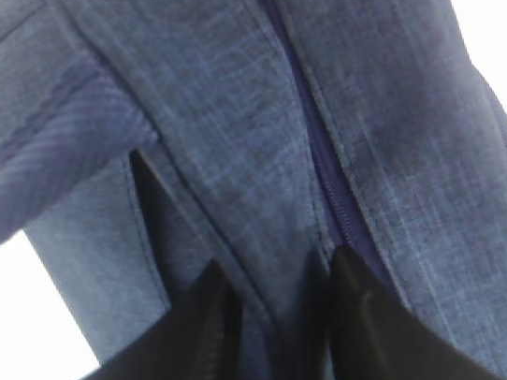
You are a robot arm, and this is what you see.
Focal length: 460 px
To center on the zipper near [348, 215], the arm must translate right.
